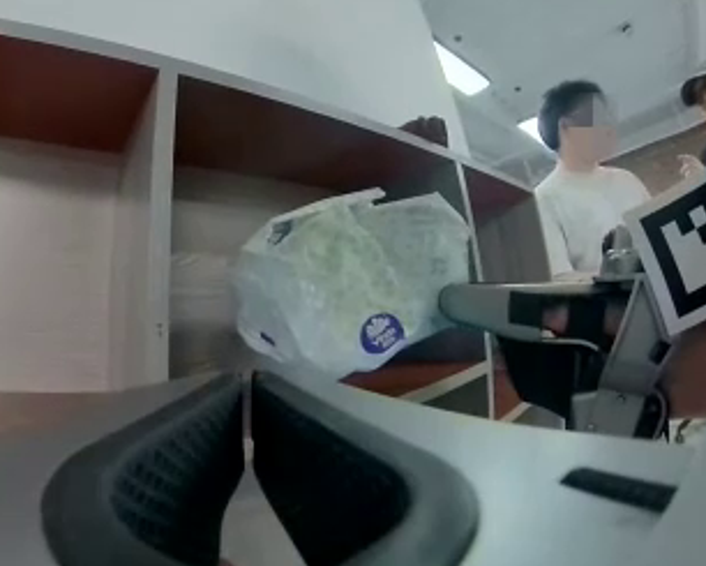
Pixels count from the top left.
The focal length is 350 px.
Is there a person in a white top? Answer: Yes, at the right.
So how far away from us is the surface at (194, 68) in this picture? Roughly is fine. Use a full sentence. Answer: The z-distance from the camera to the surface at (194, 68) is 6 inches.
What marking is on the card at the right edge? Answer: It has a black-and-white square marker pattern.
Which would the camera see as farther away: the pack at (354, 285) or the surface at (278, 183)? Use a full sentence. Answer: Of the pair the pack at (354, 285) and the surface at (278, 183), the one farther out is the surface at (278, 183).
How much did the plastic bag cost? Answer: Can't tell from the photo.
